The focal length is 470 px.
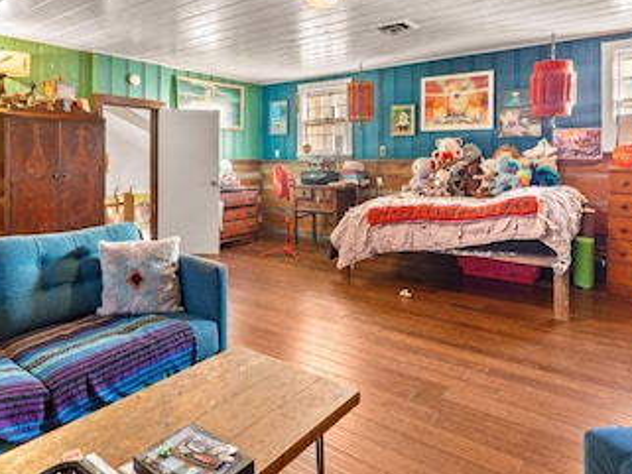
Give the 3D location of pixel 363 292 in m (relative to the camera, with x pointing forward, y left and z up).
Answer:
(4.43, -0.38, -0.47)

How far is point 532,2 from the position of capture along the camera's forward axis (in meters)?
3.63

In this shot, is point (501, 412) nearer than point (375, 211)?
Yes

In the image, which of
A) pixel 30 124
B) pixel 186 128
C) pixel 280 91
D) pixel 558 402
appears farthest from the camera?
pixel 280 91

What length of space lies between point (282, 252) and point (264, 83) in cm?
277

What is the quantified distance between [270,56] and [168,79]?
4.77 ft

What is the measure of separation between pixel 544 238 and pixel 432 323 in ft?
3.55

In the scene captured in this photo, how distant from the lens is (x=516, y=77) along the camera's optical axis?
202 inches

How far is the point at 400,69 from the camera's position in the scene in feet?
19.1

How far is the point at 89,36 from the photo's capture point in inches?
159

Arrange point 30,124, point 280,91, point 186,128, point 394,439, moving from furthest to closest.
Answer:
point 280,91
point 186,128
point 30,124
point 394,439

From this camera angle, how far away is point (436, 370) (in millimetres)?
2887

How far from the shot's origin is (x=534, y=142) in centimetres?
514

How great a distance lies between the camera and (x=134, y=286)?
7.58 feet

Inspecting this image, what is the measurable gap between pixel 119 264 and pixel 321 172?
382 centimetres

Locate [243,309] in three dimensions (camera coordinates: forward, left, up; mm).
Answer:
(3769, 620, -559)

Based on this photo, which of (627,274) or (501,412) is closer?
(501,412)

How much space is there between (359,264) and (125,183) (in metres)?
3.01

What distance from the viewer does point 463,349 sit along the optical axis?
10.6 feet

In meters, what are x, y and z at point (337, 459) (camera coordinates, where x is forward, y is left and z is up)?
(2.05, -0.06, -0.89)

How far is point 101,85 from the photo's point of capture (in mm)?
4803

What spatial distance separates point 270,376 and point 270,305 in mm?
2214

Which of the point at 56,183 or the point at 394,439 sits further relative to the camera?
the point at 56,183
